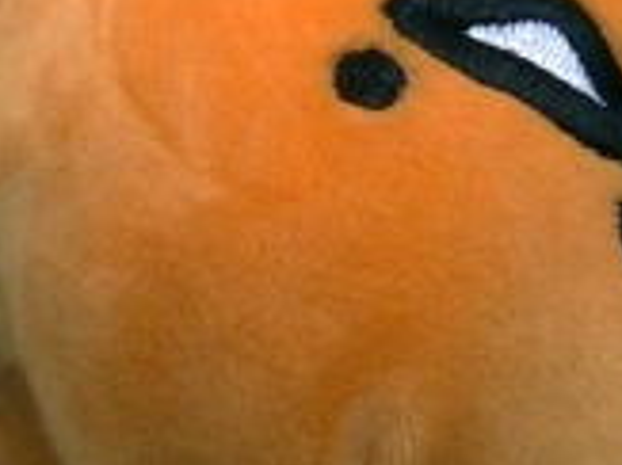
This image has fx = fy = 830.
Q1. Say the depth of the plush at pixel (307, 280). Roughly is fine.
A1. 0.07m.

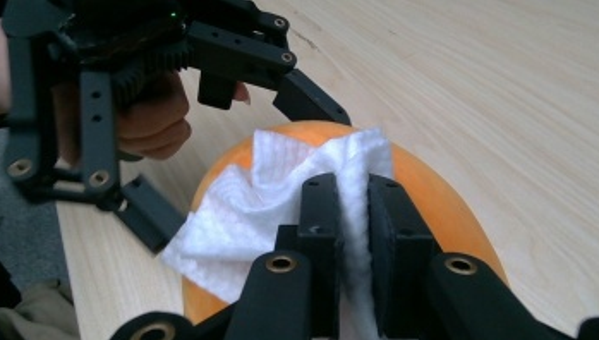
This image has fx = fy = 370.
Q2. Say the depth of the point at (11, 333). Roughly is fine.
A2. 0.31m.

